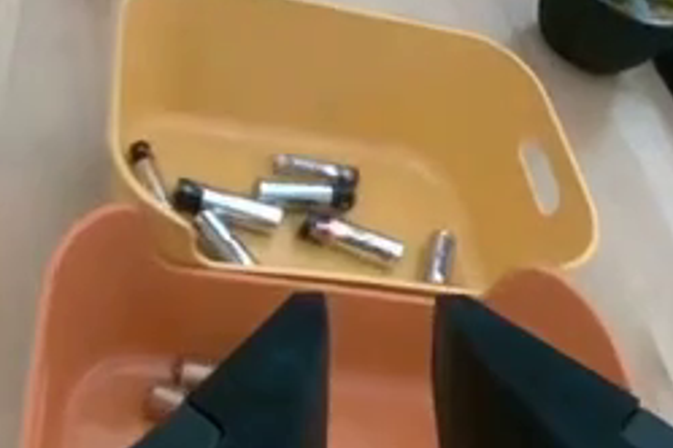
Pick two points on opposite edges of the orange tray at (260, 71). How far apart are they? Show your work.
True span: about 21.1 cm
Opposite edges: (111, 111), (578, 166)
Span in pixels = sqrt((578 - 111)^2 + (166 - 111)^2) = 470 px
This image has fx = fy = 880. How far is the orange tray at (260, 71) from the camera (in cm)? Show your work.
Distance = focal length * true span / span in pixels = 880 * 21.1 / 470 = 39.5 cm
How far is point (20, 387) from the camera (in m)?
0.315
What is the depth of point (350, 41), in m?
0.417
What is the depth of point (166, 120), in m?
0.423
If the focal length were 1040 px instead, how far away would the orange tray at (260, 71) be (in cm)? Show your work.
Distance = focal length * true span / span in pixels = 1040 * 21.1 / 470 = 46.7 cm
